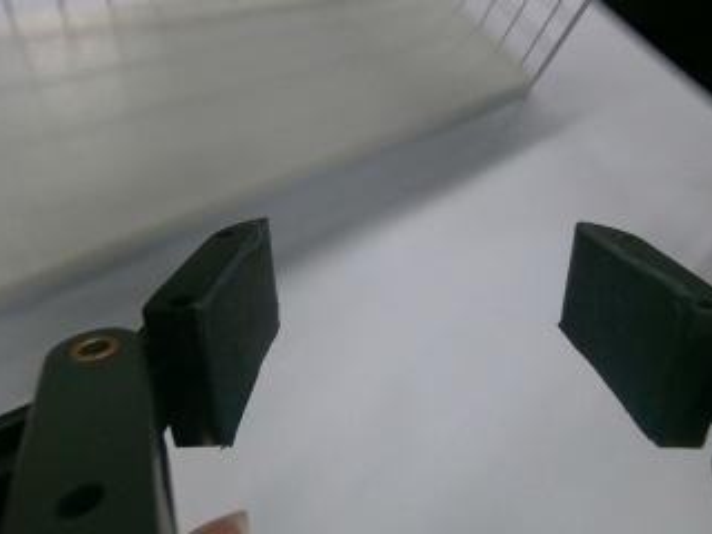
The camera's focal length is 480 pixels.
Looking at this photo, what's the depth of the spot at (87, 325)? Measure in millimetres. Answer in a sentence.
Looking through the camera, the spot at (87, 325) is about 202 mm away.
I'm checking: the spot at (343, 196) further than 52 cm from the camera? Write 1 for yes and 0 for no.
0
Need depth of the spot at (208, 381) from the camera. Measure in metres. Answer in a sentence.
The distance from the camera to the spot at (208, 381) is 0.076 m.
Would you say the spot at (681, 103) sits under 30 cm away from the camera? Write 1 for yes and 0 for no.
0
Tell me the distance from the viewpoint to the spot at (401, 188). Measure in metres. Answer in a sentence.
The spot at (401, 188) has a depth from the camera of 0.291 m.
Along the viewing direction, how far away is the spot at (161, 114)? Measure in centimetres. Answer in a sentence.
The depth of the spot at (161, 114) is 25.3 cm.
